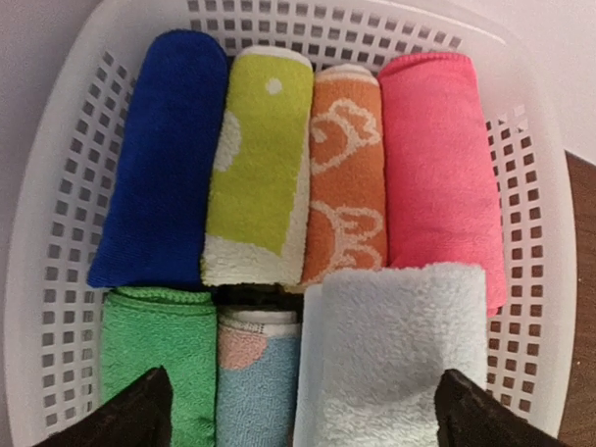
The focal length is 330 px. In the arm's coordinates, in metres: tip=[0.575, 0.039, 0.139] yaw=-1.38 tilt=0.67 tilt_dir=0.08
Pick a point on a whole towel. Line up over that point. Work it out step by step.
Whole towel: pixel (260, 176)
Going straight down, the gripper lands at: (293, 359)
Gap right in the image: about -0.018 m
Gap up in the image: about 0.088 m
Image right, in the arm's axes = (cos(yaw), sin(yaw)) = (cos(-1.38), sin(-1.38)) = (0.190, -0.982)
Image up, in the arm's axes = (-sin(yaw), cos(yaw)) = (0.982, 0.190)
Move = gap right * image right + gap up * image up = -0.018 * (0.190, -0.982) + 0.088 * (0.982, 0.190) = (0.083, 0.034) m
New position = tip + move = (0.575, 0.039) + (0.083, 0.034) = (0.658, 0.073) m
Distance to move = sqrt(0.083^2 + 0.034^2) = 0.090 m
Lined up before moving (within 0.02 m)? 0.090 >= 0.02, so no
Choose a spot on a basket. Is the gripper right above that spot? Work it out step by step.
Basket: pixel (365, 24)
Going straight down, the gripper lands at: (293, 359)
Gap right in the image: about 0.038 m
Gap up in the image: about 0.180 m
Image right, in the arm's axes = (cos(yaw), sin(yaw)) = (cos(-1.38), sin(-1.38)) = (0.190, -0.982)
Image up, in the arm's axes = (-sin(yaw), cos(yaw)) = (0.982, 0.190)
Move = gap right * image right + gap up * image up = 0.038 * (0.190, -0.982) + 0.180 * (0.982, 0.190) = (0.184, -0.003) m
New position = tip + move = (0.575, 0.039) + (0.184, -0.003) = (0.759, 0.036) m
Distance to move = sqrt(0.184^2 + (-0.003)^2) = 0.184 m
Lined up (within 0.02 m)? 0.184 >= 0.02, so no
